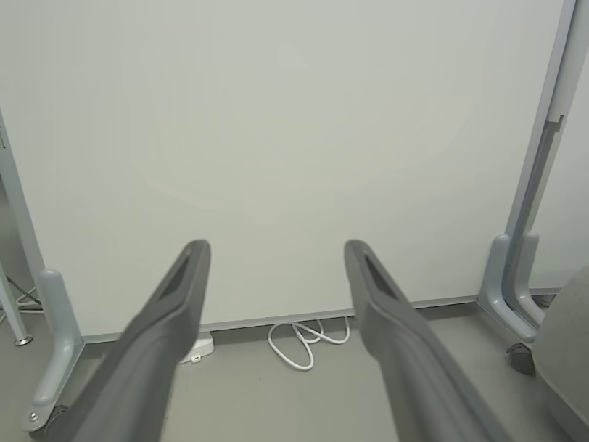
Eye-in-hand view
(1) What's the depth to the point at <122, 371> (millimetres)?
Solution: 64 millimetres
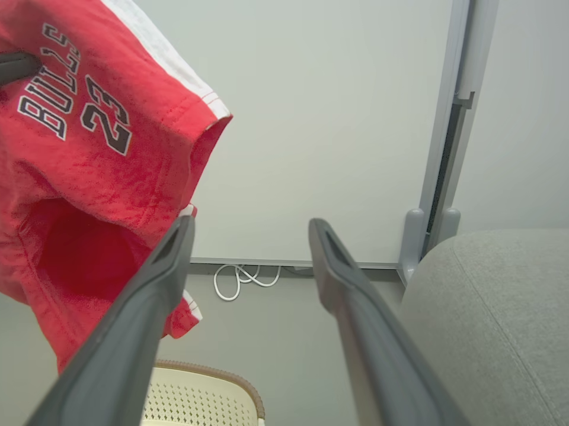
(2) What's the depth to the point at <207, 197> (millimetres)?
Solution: 742 millimetres
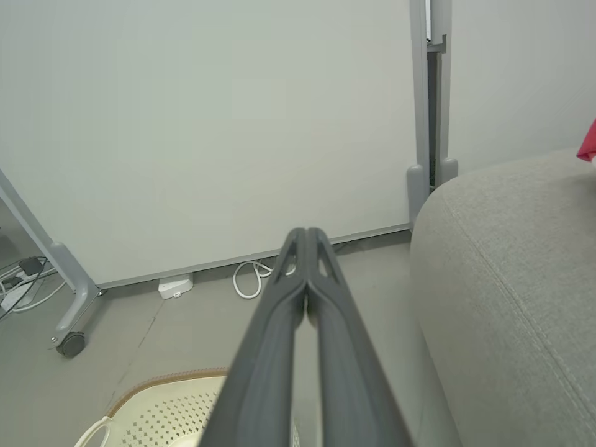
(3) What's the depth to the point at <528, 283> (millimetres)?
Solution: 247 millimetres
